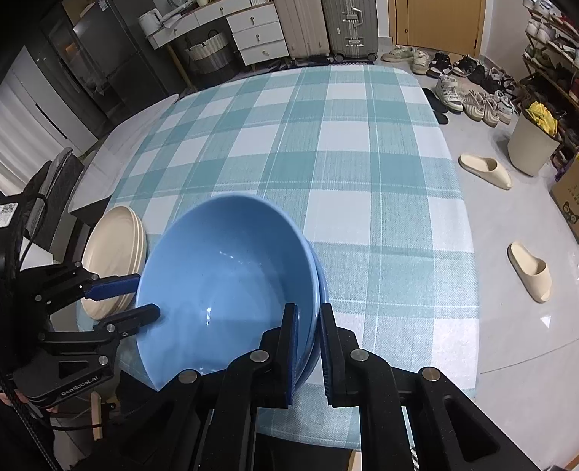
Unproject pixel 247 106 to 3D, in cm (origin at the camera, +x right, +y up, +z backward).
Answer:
(-9.3, 27.5, -43.7)

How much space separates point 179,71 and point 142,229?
202.9cm

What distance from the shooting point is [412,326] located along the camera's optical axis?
0.192m

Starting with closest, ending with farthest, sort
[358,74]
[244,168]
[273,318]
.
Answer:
1. [273,318]
2. [244,168]
3. [358,74]

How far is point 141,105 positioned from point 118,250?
212.4 cm

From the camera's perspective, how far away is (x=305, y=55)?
4.345 feet

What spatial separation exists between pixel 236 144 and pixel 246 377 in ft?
1.252

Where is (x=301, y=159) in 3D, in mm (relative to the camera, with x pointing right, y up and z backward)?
(16, 109, -324)

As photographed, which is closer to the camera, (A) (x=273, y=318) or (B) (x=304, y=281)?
(B) (x=304, y=281)

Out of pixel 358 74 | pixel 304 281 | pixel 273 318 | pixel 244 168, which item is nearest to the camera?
pixel 304 281

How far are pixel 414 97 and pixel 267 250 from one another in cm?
40.9

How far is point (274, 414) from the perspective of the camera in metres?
0.184

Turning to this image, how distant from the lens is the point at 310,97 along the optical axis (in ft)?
1.312

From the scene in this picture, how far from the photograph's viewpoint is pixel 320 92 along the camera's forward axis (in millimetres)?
403

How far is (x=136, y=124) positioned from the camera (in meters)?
0.841

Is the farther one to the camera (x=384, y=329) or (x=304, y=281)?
(x=384, y=329)

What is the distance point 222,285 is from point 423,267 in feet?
0.653

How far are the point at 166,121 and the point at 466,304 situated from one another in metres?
0.740

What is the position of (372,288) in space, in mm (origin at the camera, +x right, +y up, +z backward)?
(84, -53, -221)

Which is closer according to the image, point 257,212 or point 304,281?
point 304,281

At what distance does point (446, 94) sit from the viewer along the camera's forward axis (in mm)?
863

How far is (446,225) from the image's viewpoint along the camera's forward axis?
0.227 metres

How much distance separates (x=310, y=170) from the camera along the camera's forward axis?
0.311m
